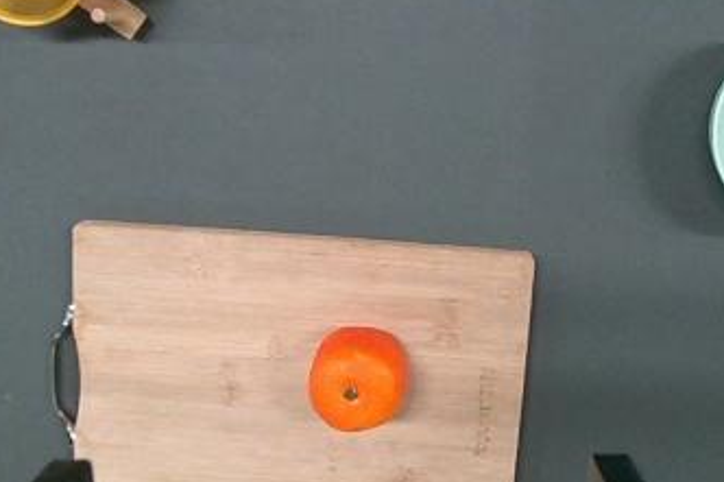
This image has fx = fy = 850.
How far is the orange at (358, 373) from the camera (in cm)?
57.8
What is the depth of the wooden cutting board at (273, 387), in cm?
63.0
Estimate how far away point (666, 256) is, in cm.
60.5
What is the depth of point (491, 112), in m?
0.593
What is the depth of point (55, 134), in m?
0.608
